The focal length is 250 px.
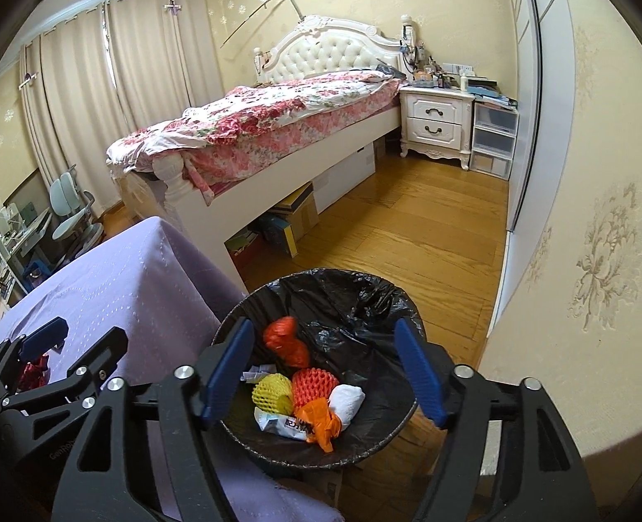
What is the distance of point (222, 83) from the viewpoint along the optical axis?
257.5cm

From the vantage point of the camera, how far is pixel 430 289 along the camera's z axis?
0.883 meters

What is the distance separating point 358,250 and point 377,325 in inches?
31.10

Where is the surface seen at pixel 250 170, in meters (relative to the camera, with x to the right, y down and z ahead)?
(-0.250, -0.316, 0.835)

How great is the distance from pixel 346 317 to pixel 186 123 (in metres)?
1.026

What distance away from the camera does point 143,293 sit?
21.4 cm

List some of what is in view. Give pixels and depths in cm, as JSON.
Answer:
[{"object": "black liner", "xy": [357, 291], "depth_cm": 36.0}, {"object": "red plastic bag", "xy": [285, 341], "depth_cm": 31.2}, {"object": "orange bag", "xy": [321, 421], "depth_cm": 24.9}]

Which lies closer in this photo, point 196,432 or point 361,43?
point 196,432

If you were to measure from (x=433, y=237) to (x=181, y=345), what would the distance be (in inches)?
42.81

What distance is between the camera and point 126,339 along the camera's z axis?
0.387ft

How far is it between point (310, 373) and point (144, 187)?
1.041m

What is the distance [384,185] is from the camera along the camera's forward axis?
1478 millimetres

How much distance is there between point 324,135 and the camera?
1075 mm

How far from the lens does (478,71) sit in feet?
4.107

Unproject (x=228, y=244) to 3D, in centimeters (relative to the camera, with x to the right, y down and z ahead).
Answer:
(-40.3, -7.3, 106.1)

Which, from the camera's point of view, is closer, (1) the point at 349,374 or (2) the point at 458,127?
(1) the point at 349,374

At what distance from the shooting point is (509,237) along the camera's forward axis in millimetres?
972

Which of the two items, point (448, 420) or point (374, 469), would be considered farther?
point (374, 469)
